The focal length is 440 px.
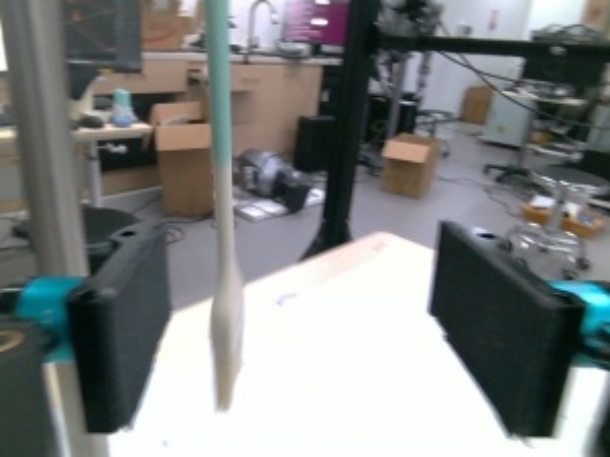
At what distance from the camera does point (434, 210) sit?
2940 mm

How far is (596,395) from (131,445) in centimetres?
47.7

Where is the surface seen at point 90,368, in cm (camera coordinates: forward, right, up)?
(7.2, -3.7, -2.4)

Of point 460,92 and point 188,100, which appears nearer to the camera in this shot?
point 188,100

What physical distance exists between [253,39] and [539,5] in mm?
3414

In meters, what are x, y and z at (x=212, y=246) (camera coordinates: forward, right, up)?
(2.136, -0.459, -0.090)

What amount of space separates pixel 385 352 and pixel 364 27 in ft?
3.628

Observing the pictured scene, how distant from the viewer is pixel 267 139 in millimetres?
3260

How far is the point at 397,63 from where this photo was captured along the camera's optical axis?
362.5 centimetres

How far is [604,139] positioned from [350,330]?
3.603 meters

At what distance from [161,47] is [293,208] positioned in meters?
1.293

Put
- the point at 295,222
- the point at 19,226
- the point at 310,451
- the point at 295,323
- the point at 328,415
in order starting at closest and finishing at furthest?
the point at 310,451, the point at 328,415, the point at 295,323, the point at 19,226, the point at 295,222

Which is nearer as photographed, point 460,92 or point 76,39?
point 76,39

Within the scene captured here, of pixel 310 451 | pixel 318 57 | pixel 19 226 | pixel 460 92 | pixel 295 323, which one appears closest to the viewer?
pixel 310 451

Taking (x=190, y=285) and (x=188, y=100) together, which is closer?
(x=190, y=285)

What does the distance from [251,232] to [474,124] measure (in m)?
3.978

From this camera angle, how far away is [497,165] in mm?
3812

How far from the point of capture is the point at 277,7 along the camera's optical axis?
3.353m

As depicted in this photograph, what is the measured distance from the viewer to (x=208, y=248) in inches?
83.35

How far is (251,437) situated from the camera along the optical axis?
0.387m

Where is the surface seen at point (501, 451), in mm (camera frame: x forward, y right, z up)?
(413, 174, -201)

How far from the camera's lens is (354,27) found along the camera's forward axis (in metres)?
1.349

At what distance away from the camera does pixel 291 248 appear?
2.214m
